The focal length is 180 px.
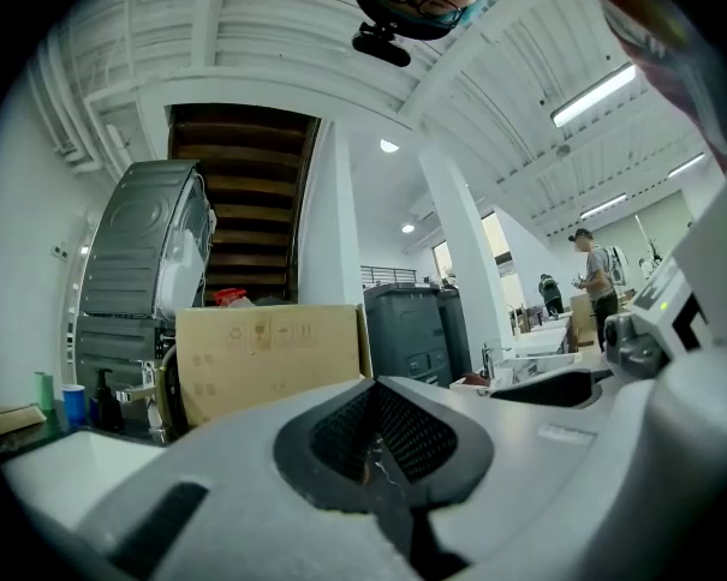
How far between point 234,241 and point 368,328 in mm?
1590

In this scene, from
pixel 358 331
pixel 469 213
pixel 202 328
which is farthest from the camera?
pixel 469 213

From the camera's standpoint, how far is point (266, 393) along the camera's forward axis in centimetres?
39.7

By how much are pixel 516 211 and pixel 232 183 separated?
182.46 inches

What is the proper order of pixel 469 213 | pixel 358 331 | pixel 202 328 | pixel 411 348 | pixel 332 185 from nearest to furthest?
pixel 202 328, pixel 358 331, pixel 332 185, pixel 411 348, pixel 469 213

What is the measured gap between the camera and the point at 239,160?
1.152m

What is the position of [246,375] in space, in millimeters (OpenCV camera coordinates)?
(-290, 210, 386)

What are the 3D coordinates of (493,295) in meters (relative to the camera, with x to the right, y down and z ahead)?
(0.791, 0.033, 0.965)

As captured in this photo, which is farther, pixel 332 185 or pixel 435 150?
pixel 435 150

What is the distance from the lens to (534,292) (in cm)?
417.7

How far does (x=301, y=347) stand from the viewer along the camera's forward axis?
1.516 ft

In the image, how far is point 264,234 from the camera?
5.698ft

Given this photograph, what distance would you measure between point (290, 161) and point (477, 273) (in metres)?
1.735

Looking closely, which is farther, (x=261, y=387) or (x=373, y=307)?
(x=373, y=307)

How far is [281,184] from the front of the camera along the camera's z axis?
1.482m

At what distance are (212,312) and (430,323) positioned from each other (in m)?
1.085

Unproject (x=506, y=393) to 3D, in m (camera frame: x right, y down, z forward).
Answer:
(0.120, 0.088, 0.117)

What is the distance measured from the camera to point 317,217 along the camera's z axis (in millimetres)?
1091

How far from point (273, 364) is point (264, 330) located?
0.089 meters

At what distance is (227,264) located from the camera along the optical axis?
66.77 inches

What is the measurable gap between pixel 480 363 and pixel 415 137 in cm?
193.7

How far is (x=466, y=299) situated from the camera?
1.111 m

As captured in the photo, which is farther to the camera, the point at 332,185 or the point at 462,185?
the point at 462,185
